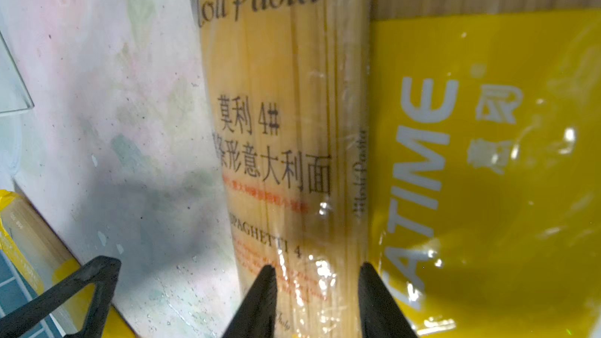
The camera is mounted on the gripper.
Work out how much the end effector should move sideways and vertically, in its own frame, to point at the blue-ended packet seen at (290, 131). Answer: You'd move 0.3 in to the left and 2.0 in up.
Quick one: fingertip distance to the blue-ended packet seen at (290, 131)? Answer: Distance is 2.1 in.
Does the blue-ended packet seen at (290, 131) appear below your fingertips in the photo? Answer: No.
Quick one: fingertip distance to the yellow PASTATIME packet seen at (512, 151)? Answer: Distance is 3.0 in.
